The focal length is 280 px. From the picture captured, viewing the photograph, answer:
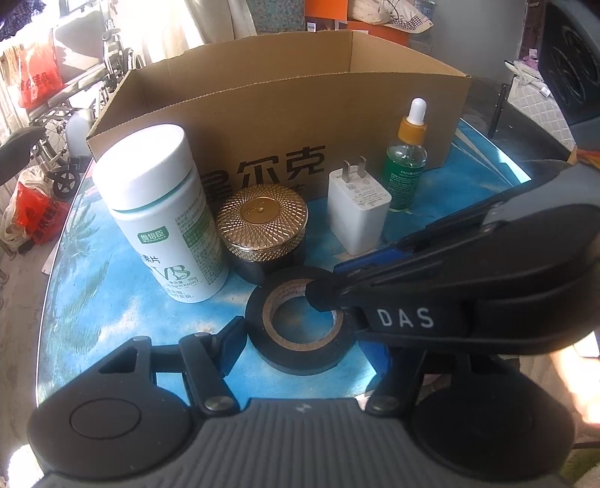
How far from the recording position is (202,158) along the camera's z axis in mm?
168

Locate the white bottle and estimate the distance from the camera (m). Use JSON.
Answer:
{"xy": [164, 225], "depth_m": 0.124}

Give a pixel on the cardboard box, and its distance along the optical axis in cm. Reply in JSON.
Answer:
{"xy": [281, 124], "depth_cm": 17.2}

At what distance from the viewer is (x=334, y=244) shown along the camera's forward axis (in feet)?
0.70

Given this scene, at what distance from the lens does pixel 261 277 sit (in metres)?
0.18

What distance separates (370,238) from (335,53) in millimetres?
313

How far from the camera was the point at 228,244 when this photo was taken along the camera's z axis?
163mm

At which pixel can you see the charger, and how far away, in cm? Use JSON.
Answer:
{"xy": [357, 210], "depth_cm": 17.1}

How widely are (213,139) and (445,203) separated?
8.40 inches

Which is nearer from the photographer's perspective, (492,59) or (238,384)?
(238,384)

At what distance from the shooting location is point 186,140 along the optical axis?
11.9 centimetres

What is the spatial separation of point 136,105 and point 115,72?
1127 mm

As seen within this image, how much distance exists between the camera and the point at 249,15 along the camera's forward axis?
94.2cm

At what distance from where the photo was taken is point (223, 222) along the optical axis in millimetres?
169

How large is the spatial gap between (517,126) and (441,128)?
2.13m

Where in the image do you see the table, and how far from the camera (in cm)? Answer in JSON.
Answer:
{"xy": [93, 300], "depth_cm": 18.3}

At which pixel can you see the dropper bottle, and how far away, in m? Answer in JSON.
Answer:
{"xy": [406, 165], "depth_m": 0.195}

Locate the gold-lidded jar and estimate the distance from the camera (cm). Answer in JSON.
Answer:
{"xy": [262, 225], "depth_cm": 16.6}

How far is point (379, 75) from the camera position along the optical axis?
0.17 m

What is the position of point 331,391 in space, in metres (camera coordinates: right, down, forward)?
(0.017, 0.080, 0.149)

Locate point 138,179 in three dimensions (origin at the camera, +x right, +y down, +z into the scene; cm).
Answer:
(-7.0, -3.2, 10.3)

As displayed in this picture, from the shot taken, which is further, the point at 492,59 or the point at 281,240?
the point at 492,59

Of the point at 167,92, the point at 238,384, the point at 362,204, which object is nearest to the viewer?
the point at 238,384
